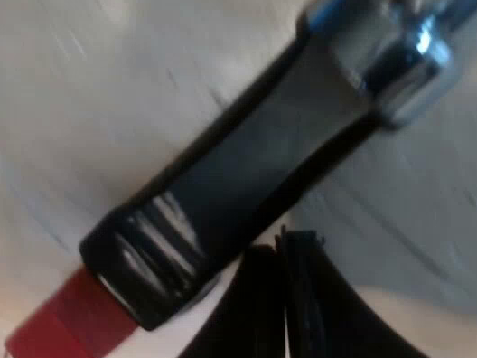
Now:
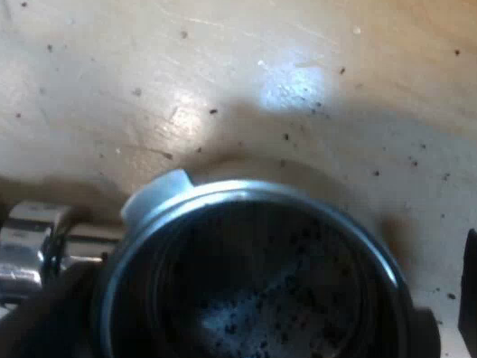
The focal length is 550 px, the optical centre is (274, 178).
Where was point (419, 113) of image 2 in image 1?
out of view
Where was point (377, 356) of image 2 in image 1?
out of view
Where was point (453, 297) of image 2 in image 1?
out of view
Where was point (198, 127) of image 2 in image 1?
out of view
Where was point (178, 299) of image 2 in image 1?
out of view
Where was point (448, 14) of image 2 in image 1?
out of view
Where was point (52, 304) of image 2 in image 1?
on the gripper
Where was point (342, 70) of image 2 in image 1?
out of view
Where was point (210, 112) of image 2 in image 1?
out of view
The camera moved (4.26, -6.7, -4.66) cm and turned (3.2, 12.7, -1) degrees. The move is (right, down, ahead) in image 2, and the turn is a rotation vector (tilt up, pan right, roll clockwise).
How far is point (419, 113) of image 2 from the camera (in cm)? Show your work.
In image 1: out of view, so can't triangulate
Estimated depth ≈ 12.3 cm
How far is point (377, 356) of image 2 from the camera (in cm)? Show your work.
In image 1: out of view, so can't triangulate
Estimated depth ≈ 11.6 cm
